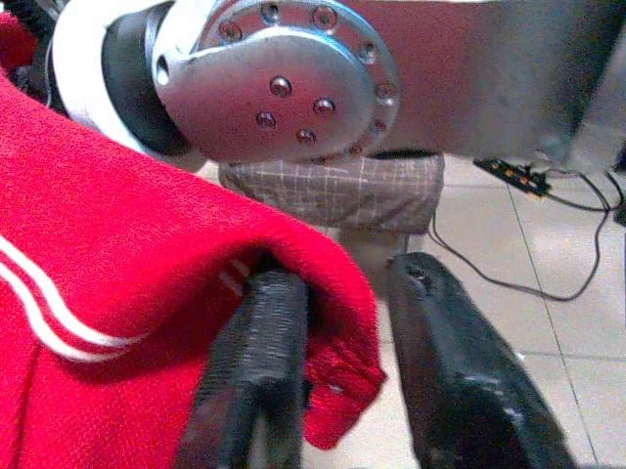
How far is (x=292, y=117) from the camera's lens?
0.12 m

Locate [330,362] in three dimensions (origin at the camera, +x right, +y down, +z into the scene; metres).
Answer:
(0.004, 0.031, 0.096)

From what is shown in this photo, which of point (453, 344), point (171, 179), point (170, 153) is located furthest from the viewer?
point (170, 153)

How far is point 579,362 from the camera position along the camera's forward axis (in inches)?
31.83

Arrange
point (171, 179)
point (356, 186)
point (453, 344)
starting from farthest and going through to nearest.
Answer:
point (356, 186) → point (171, 179) → point (453, 344)

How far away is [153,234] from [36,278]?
3.2 cm

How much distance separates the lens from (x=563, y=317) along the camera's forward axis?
854mm

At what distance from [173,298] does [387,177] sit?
59.5 centimetres

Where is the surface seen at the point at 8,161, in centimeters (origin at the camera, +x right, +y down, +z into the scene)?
(-7.6, -1.9, 9.8)

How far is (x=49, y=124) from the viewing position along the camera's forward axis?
99 mm

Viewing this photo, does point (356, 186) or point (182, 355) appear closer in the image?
point (182, 355)

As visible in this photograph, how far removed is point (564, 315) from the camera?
0.85 m

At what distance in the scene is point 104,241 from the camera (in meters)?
0.09

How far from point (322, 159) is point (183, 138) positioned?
0.05 meters

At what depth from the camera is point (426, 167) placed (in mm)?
642

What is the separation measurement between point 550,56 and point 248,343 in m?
0.09

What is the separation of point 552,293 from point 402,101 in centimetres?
94.2

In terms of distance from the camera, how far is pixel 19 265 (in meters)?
0.09

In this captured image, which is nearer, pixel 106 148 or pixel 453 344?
pixel 453 344

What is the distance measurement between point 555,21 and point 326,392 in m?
0.10

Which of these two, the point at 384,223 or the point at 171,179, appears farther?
the point at 384,223

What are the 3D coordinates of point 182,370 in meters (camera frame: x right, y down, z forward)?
(-0.034, 0.035, 0.102)

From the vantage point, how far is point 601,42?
90 millimetres
